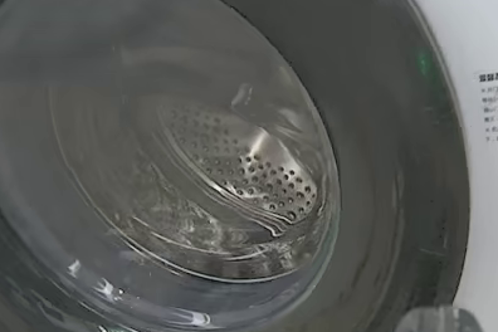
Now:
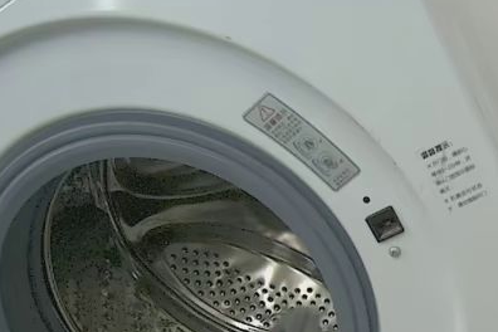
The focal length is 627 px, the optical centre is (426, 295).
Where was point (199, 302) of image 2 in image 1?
[178, 149]
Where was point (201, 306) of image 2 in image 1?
[180, 154]
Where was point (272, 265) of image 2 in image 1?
[263, 136]
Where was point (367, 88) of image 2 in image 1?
out of view
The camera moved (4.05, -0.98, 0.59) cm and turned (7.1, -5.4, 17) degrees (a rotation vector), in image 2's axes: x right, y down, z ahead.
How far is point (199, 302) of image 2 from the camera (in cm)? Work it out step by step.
Same point in image 1: (178, 149)
Lens distortion: small
Without the rotation = (178, 149) rotated by (-7.1, 5.4, -17) degrees = (227, 298)
Parallax in x = 227 - 199 = 28 px
Pixels from centre = 227 - 426 = -199 px
Depth = (focal length × move right - pixels from centre × move ahead) / parallax = (627 × 4.05 - (-199) × 0.59) / 28 = (2539.35 - (-117.41)) / 28 = 2656.76 / 28 = 94.9 cm
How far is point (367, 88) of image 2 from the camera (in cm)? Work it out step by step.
Same point in image 1: out of view, so can't triangulate
Depth ≈ 40.0 cm
